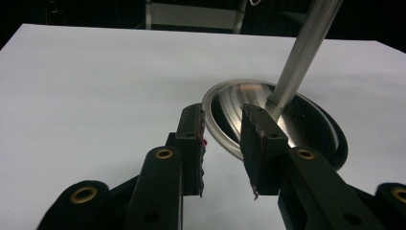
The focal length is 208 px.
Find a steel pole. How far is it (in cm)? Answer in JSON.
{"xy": [302, 53], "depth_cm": 16.3}
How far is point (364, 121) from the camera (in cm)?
23.7
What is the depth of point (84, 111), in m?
0.177
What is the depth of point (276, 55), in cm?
36.1
